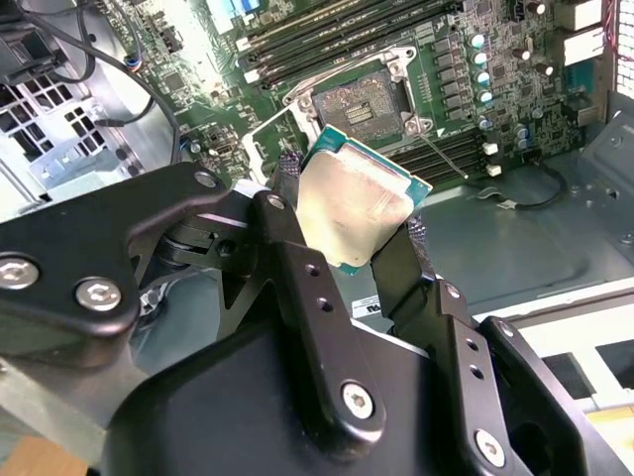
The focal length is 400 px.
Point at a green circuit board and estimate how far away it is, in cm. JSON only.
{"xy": [225, 83], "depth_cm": 29.4}
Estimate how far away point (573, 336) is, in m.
0.223
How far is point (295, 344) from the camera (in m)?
0.071
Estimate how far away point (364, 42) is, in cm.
27.2
